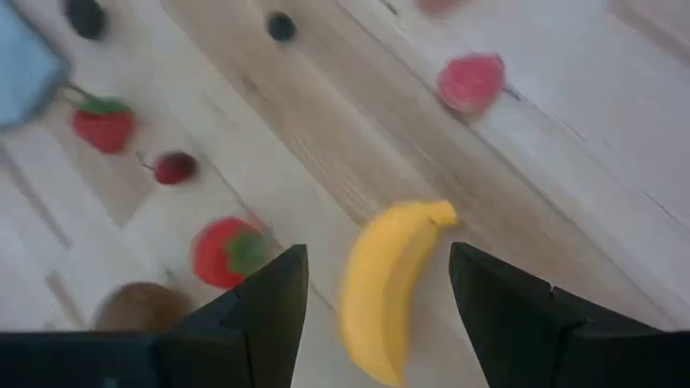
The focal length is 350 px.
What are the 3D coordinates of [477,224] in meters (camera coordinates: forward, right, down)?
(0.175, 0.065, 0.014)

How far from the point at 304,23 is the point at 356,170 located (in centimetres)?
9.0

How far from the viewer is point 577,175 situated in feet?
0.528

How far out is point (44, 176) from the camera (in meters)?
0.268

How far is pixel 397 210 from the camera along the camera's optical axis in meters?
0.164

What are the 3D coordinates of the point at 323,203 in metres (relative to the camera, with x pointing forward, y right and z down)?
(0.199, -0.013, 0.003)

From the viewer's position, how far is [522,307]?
68 mm

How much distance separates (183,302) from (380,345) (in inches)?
5.66

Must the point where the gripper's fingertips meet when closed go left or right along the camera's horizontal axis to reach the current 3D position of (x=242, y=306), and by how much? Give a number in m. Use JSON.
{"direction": "left", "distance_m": 0.030}

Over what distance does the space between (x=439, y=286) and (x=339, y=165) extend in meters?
0.084

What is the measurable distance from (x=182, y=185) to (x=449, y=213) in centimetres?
16.9

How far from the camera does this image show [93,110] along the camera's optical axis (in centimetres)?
21.7

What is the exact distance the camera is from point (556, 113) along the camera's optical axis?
0.533 ft

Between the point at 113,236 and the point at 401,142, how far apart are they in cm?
21.4

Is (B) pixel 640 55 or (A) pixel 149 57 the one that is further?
(A) pixel 149 57

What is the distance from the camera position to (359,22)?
0.189m

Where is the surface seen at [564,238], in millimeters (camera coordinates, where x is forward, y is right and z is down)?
(163, 102, 20)

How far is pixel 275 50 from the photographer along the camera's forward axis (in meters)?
0.205

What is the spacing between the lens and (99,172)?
251mm

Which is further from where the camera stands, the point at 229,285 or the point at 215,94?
the point at 215,94

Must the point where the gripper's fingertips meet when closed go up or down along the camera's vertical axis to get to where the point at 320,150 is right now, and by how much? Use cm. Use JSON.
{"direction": "up", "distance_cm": 4.5}

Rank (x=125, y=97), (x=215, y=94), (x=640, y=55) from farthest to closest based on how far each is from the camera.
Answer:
(x=125, y=97) > (x=215, y=94) > (x=640, y=55)

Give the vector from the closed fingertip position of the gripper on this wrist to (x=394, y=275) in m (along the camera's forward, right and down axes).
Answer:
(0.051, 0.011, 0.017)

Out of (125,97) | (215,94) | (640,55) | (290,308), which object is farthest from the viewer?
(125,97)

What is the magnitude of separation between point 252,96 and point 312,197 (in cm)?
7.2

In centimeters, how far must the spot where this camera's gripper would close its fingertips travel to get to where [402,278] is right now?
5.9

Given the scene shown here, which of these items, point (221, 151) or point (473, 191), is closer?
point (473, 191)
